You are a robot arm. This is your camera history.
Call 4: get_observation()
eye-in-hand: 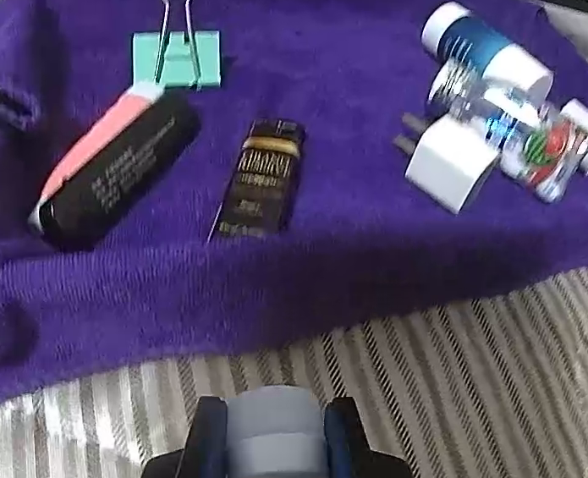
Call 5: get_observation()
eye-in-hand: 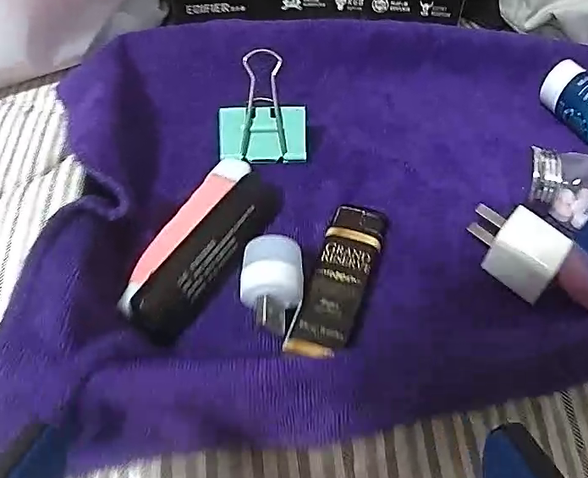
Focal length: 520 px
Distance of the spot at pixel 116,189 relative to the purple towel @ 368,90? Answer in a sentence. I'd say 6.5 in.
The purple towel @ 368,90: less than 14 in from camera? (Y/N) Y
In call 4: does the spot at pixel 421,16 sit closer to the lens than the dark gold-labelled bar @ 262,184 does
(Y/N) N
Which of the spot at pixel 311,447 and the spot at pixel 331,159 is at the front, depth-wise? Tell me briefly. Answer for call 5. The spot at pixel 311,447, it seems.
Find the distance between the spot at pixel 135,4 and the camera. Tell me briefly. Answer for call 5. About 12.1 in.
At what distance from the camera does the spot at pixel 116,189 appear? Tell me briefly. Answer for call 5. Maybe 7.5 in.
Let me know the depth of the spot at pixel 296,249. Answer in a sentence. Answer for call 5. It's about 7.7 in away.
